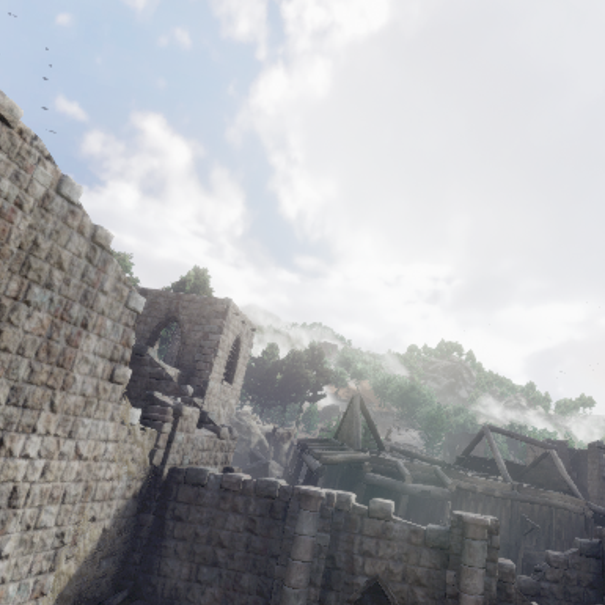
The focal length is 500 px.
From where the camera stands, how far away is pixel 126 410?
1488 cm

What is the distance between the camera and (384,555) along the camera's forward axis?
14.6 m

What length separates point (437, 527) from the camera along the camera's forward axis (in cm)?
1454

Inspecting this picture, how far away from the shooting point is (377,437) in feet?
113

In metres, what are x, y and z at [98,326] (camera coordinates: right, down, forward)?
(-4.86, 0.50, 13.42)

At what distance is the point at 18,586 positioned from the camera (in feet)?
40.6

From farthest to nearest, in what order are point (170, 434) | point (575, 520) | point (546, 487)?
1. point (546, 487)
2. point (575, 520)
3. point (170, 434)

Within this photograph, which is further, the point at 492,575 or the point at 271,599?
the point at 271,599

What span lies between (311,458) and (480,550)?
52.8 ft

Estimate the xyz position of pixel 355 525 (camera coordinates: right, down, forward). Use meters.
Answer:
(1.66, 6.29, 14.98)

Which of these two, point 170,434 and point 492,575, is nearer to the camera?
point 492,575

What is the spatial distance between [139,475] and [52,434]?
4.15 meters

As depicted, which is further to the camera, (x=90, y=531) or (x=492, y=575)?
(x=90, y=531)

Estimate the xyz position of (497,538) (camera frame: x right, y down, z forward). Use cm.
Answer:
(536, 634, 1364)

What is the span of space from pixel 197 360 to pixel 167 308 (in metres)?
3.71

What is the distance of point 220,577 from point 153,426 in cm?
469

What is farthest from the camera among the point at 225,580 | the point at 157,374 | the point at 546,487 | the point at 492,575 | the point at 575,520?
the point at 546,487

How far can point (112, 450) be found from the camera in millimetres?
14717

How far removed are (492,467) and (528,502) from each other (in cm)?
852

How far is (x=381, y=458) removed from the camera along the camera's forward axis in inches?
1111

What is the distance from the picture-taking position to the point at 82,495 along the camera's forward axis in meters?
13.9

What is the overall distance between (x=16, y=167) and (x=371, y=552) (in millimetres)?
12767

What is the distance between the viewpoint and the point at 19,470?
11.9 m
